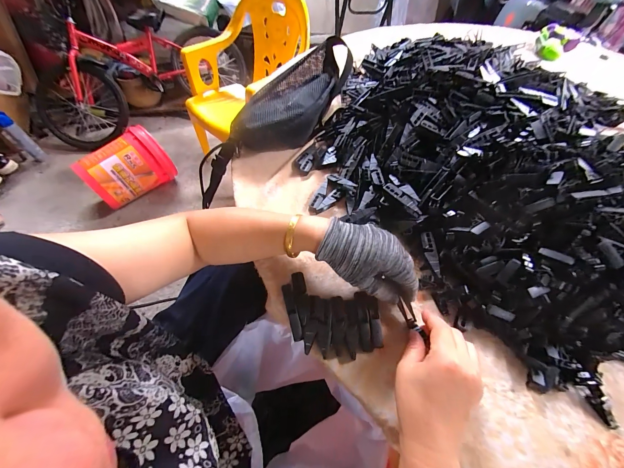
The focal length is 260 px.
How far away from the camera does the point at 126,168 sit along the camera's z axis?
119.6 centimetres

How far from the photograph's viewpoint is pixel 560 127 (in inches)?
13.19

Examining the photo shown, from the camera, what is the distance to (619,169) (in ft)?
0.97

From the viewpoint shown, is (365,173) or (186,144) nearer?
(365,173)

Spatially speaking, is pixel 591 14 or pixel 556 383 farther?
pixel 591 14

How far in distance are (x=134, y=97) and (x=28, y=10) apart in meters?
0.51

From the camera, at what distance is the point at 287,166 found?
17.81 inches

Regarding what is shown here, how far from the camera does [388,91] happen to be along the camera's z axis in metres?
0.47

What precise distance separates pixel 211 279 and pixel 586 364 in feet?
1.61

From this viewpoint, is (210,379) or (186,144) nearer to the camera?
(210,379)

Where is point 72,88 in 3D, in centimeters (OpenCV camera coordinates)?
(-133.5, -81.4, 146.3)

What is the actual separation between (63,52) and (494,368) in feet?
7.09

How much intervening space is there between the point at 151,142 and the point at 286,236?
4.157ft

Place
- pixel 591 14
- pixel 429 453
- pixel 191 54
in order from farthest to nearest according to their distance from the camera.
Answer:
pixel 591 14
pixel 191 54
pixel 429 453

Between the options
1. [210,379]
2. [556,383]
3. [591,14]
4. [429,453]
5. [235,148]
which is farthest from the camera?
[591,14]

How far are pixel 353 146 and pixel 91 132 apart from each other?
71.49 inches

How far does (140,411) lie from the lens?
0.787 ft

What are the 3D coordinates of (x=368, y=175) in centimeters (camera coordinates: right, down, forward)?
(9.1, -9.6, 42.6)

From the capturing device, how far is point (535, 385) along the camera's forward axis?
274mm

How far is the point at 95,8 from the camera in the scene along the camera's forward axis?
4.486 ft

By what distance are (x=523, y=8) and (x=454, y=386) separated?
2401 mm

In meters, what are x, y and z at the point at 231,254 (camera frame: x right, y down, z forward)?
(-0.107, 0.027, 0.350)

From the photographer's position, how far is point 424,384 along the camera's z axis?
0.762 feet
